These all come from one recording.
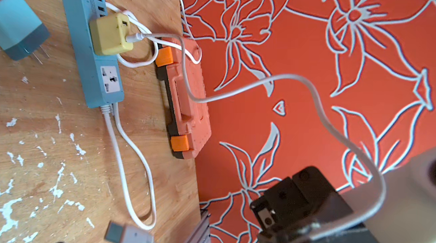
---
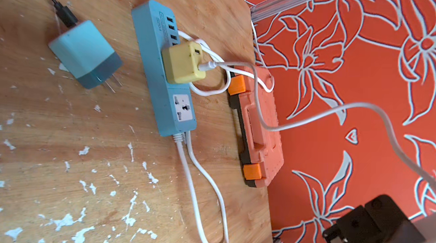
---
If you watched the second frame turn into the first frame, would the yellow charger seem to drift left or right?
Left
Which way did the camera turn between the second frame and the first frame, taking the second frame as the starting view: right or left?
Right
